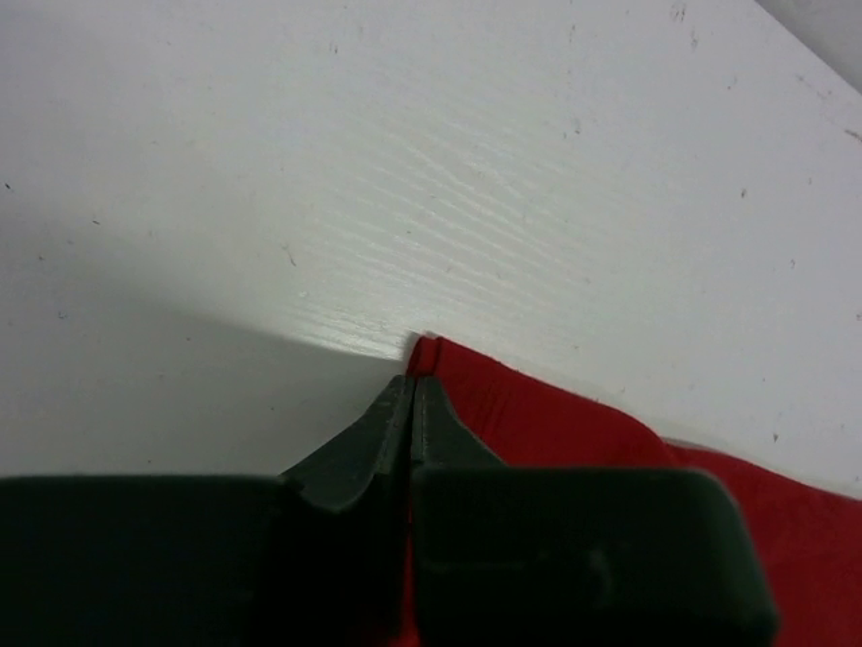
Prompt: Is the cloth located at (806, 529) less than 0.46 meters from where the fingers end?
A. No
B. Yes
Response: B

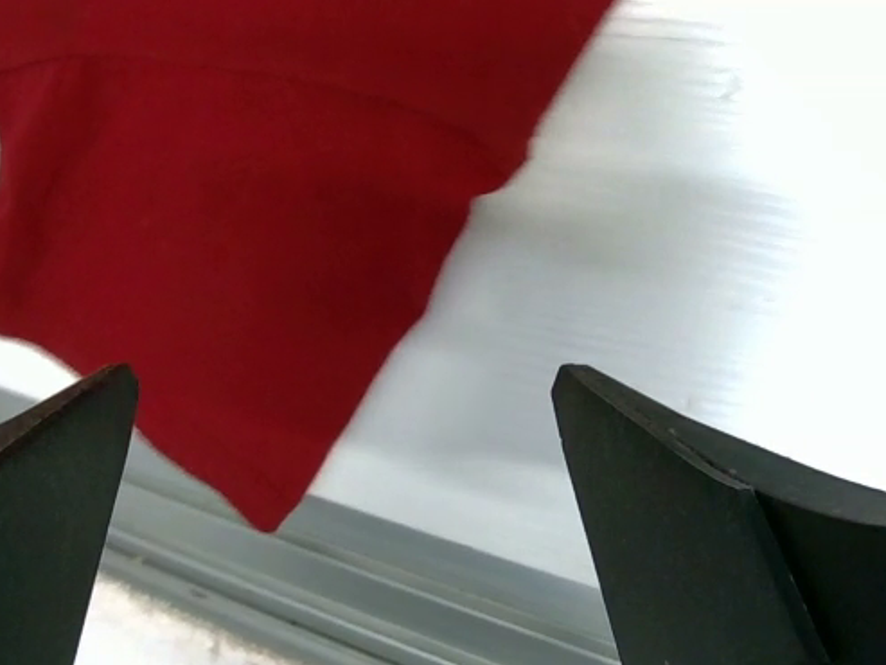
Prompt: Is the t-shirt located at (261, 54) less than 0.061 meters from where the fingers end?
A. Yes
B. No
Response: B

